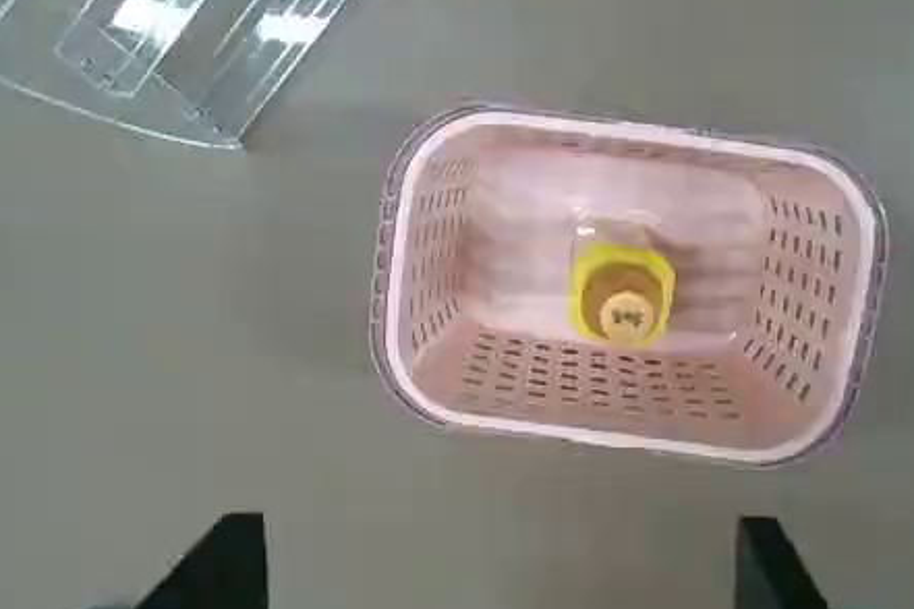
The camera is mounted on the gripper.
Q: my fingertips and the cap seen at [622, 303], less than 50 centimeters apart? Write 1 for yes and 0 for no.
A: 1
